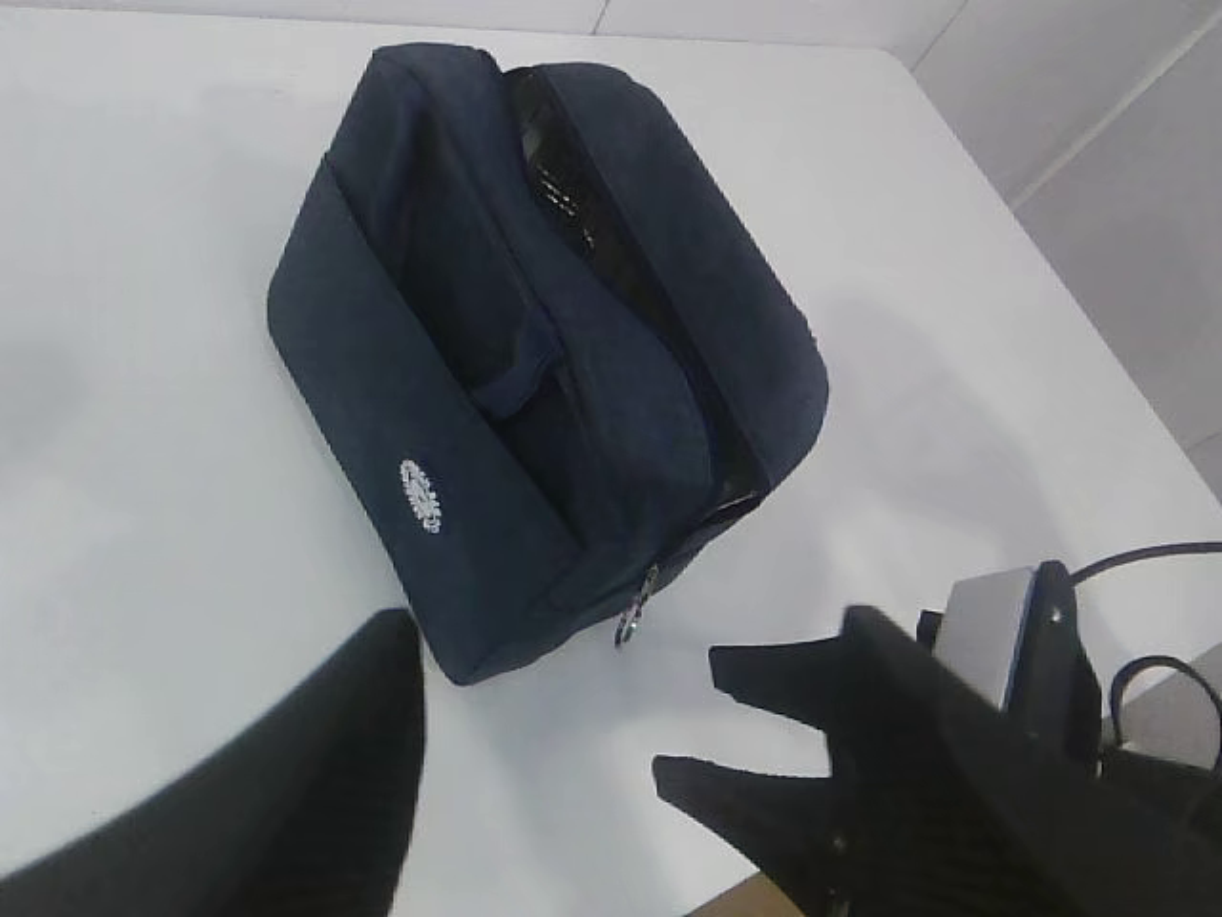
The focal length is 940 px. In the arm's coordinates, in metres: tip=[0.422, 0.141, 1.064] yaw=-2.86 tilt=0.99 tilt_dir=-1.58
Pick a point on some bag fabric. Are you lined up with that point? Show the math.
Bag fabric: at (548, 354)
Spot straight below the gripper: (290, 897)
Error right in the picture ~ 0.029 m
Error up in the picture ~ 0.143 m
Picture right, in the arm's axes = (cos(yaw), sin(yaw)) = (cos(-2.86), sin(-2.86)) = (-0.961, -0.278)
Picture up, in the arm's axes = (-sin(yaw), cos(yaw)) = (0.278, -0.961)
Move = error right * picture right + error up * picture up = 0.029 * (-0.961, -0.278) + 0.143 * (0.278, -0.961) = (0.012, -0.145) m
Goal = tip + move = (0.422, 0.141) + (0.012, -0.145) = (0.434, -0.004) m
Distance to move = sqrt(0.012**2 + (-0.145)**2) = 0.145 m
Lined up (within 0.02 m)? 0.145 >= 0.02, so no
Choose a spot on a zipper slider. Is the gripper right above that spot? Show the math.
Zipper slider: at (631, 619)
Spot straight below the gripper: (290, 897)
Error right in the picture ~ 0.124 m
Error up in the picture ~ 0.116 m
Picture right, in the arm's axes = (cos(yaw), sin(yaw)) = (cos(-2.86), sin(-2.86)) = (-0.961, -0.278)
Picture up, in the arm's axes = (-sin(yaw), cos(yaw)) = (0.278, -0.961)
Move = error right * picture right + error up * picture up = 0.124 * (-0.961, -0.278) + 0.116 * (0.278, -0.961) = (-0.087, -0.146) m
Goal = tip + move = (0.422, 0.141) + (-0.087, -0.146) = (0.335, -0.005) m
Distance to move = sqrt((-0.087)**2 + (-0.146)**2) = 0.170 m
Lined up (within 0.02 m)? 0.170 >= 0.02, so no
